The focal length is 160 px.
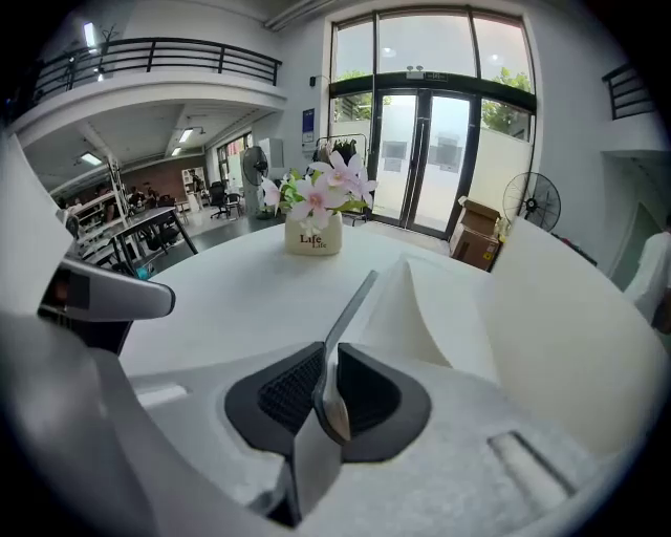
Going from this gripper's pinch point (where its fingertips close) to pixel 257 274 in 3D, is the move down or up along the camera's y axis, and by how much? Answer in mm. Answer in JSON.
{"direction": "up", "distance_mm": 38}

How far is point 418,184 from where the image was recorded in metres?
2.258

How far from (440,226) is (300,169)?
9.622 ft

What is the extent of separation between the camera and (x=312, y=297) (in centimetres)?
22.2

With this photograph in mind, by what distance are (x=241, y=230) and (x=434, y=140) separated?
12.447ft

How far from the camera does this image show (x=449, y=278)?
264 millimetres

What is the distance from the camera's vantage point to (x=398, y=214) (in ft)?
8.818

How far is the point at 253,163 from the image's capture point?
3.116 m

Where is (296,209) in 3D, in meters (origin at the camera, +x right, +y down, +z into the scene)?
(-0.048, -0.076, 0.206)

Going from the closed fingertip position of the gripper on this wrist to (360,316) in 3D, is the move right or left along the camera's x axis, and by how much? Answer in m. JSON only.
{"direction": "right", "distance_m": 0.043}

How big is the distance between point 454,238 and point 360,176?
2352mm

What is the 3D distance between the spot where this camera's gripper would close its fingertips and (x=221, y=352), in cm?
12.1

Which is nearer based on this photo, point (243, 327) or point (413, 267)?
point (243, 327)

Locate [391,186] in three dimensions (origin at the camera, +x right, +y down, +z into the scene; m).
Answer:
(1.053, -1.394, 2.542)

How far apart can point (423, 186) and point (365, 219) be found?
1.202m

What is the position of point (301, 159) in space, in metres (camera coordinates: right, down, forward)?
(-0.627, -2.181, 2.920)

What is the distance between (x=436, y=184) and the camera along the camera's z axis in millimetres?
2105

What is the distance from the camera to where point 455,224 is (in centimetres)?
217.9

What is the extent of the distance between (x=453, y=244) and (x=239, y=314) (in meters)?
2.473

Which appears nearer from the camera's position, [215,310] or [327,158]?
[215,310]

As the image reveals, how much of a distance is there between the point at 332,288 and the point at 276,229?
29.1cm

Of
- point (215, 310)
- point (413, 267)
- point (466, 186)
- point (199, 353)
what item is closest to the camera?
point (199, 353)

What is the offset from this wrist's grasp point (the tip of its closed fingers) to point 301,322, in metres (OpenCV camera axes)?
(-0.030, 0.016, 0.078)

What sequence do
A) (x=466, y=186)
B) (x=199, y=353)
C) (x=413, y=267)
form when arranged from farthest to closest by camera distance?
(x=466, y=186)
(x=413, y=267)
(x=199, y=353)

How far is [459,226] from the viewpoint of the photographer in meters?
1.765

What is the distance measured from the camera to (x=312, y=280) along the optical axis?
25.4 centimetres

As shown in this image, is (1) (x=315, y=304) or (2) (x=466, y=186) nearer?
(1) (x=315, y=304)
